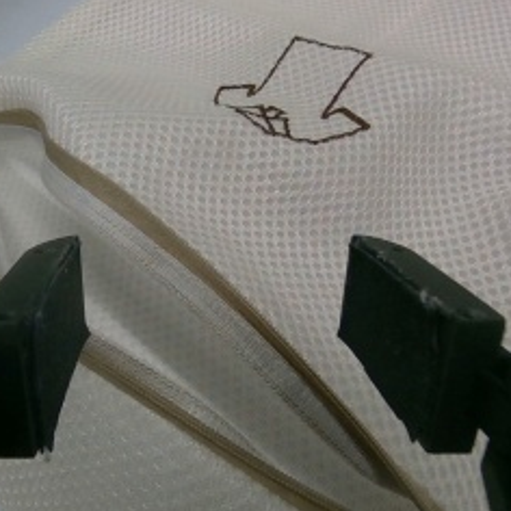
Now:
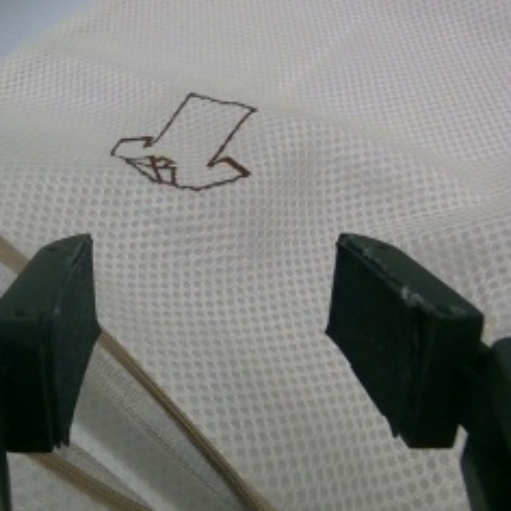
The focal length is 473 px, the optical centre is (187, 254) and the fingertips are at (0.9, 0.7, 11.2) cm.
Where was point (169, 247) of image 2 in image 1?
[285, 205]
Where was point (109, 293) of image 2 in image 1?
[228, 251]
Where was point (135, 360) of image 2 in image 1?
[267, 322]
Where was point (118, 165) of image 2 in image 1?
[229, 115]
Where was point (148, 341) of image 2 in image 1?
[272, 302]
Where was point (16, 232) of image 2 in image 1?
[132, 184]
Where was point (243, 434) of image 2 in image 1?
[378, 404]
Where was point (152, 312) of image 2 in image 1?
[272, 273]
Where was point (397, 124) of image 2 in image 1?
out of view
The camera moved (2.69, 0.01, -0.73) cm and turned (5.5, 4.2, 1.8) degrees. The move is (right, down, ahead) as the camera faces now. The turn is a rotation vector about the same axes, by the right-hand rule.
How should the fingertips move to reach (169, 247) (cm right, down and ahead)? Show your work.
Match in image 1: (285, 205)
Lens distortion: small
Corrected for the turn = (285, 205) rotated by (-5.5, -4.2, -1.8) degrees = (248, 248)
Disparity in x = 248 - 169 = 79 px
Pixels from centre = 248 - 187 = 61 px
Depth = (focal length * move right - pixels from centre * move ahead) / disparity = (473 * 2.69 - 61 * (-0.73)) / 79 = (1272.37 - (-44.53)) / 79 = 1316.9 / 79 = 16.7 cm
Right of the camera = (x - centre x) * depth / focal length = (169 - 187) * 16.7 / 473 = -0.6 cm
Down from the camera = (y - centre y) * depth / focal length = (247 - 254) * 16.7 / 473 = -0.2 cm
From the fingertips = (right, down, depth) - fingertips = (-0.6, -0.2, 16.7) - (0.9, 0.7, 11.2) = (-1.5, -0.9, 5.5) cm
Would the fingertips close on that exact spot? no
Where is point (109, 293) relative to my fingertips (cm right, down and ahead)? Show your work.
Match in image 1: (228, 251)
Lens distortion: small
Corrected for the turn = (228, 251) rotated by (-5.5, -4.2, -1.8) degrees = (194, 296)
Disparity in x = 194 - 109 = 85 px
Pixels from centre = 194 - 187 = 7 px
Depth = (focal length * move right - pixels from centre * move ahead) / disparity = (473 * 2.69 - 7 * (-0.73)) / 85 = (1272.37 - (-5.11)) / 85 = 1277.48 / 85 = 15.0 cm
Right of the camera = (x - centre x) * depth / focal length = (109 - 187) * 15.0 / 473 = -2.5 cm
Down from the camera = (y - centre y) * depth / focal length = (293 - 254) * 15.0 / 473 = 1.2 cm
From the fingertips = (right, down, depth) - fingertips = (-2.5, 1.2, 15.0) - (0.9, 0.7, 11.2) = (-3.4, 0.5, 3.8) cm
Would the fingertips close on that exact spot? no
